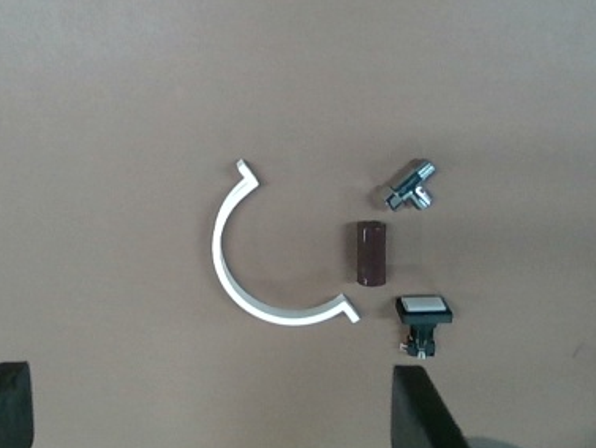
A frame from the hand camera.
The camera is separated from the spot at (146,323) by 0.642 m.
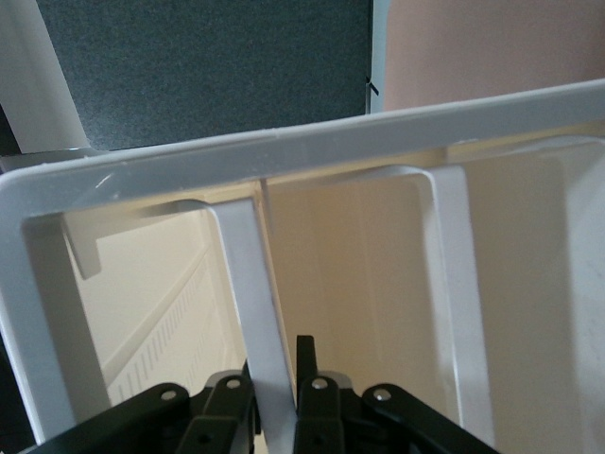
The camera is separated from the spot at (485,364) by 0.130 m.
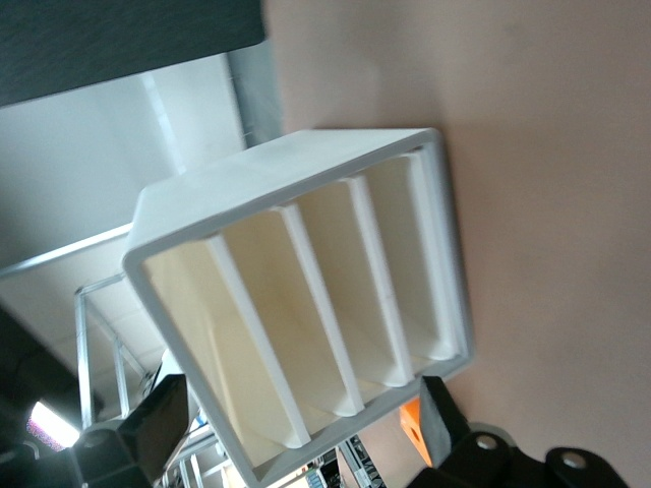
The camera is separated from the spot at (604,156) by 0.239 m.
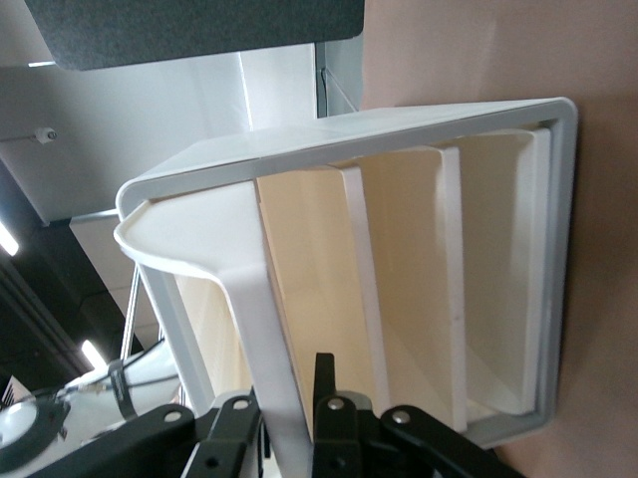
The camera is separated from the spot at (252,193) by 0.204 m.
